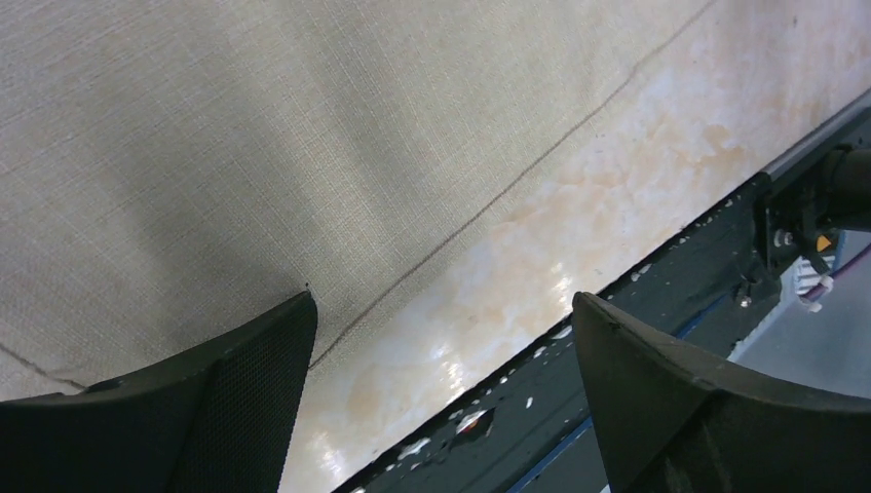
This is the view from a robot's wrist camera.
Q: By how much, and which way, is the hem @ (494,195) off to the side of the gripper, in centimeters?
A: Right by 2 cm
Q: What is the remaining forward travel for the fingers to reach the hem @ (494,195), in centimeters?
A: 6 cm
